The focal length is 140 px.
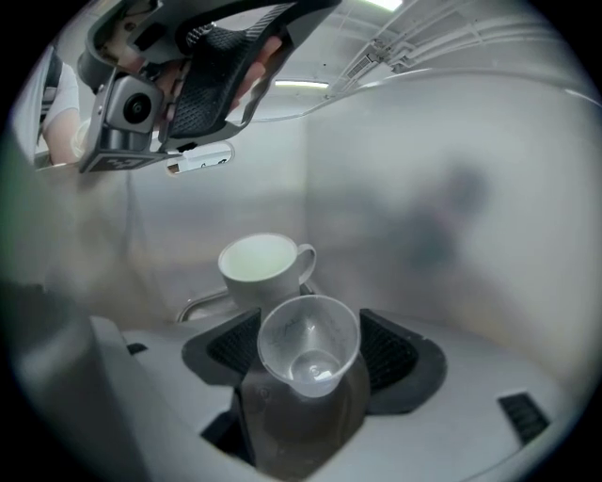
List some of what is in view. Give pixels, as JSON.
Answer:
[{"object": "translucent basket", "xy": [311, 343]}]

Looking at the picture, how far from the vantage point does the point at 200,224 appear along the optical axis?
43.6 cm
